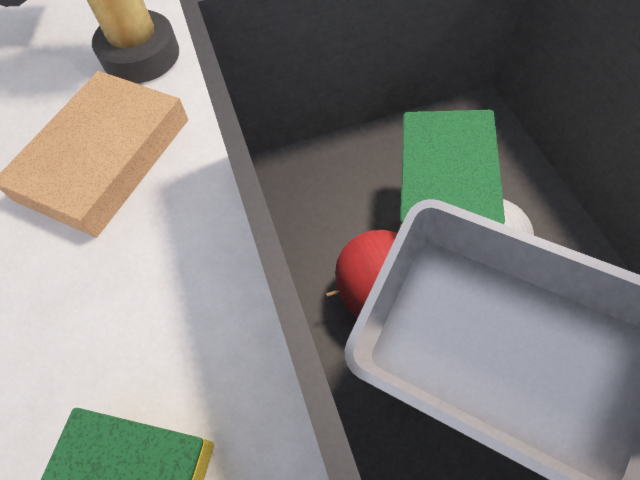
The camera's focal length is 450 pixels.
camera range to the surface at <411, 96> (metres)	0.459
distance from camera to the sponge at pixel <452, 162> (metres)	0.332
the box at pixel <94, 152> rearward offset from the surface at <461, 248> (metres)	0.134
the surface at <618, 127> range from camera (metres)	0.348
